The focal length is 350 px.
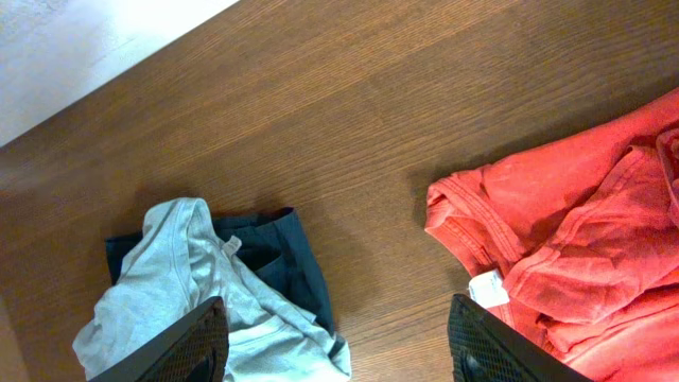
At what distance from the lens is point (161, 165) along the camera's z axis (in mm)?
440

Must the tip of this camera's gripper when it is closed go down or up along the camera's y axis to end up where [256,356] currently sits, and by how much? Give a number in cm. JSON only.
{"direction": "down", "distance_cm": 11.2}

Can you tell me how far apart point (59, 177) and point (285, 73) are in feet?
1.22

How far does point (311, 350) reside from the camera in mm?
304

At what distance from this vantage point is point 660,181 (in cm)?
28.4

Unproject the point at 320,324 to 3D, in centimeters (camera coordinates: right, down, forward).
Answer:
(-2.0, 13.7, 35.4)

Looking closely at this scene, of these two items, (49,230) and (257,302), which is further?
(49,230)

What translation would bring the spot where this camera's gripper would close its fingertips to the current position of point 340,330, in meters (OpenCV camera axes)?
(0.001, 0.122, 0.289)

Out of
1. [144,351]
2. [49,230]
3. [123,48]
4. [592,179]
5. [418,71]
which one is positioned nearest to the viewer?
[144,351]

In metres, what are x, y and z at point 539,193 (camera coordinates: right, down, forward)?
(0.184, 0.002, 0.315)

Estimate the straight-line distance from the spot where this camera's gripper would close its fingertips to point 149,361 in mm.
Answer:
48

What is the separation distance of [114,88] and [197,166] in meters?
0.17

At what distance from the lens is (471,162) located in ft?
1.12

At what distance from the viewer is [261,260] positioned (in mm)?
377

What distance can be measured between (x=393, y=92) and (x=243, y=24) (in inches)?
7.74

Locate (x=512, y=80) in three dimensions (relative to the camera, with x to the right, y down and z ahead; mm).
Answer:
(166, -107, 328)

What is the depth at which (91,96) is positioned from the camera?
1.538 ft

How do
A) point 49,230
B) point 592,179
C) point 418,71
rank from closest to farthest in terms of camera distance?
point 592,179 → point 418,71 → point 49,230

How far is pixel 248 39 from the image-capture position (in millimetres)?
400

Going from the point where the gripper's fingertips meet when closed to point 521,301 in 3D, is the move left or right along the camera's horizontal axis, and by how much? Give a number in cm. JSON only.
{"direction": "right", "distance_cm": 16.0}

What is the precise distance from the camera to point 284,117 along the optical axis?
15.44 inches

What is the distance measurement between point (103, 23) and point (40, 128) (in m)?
0.24

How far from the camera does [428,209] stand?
340 mm

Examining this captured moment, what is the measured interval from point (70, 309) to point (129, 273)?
0.25 metres

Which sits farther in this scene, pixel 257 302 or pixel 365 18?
pixel 365 18

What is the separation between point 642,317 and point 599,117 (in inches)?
6.92

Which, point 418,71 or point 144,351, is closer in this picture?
point 144,351
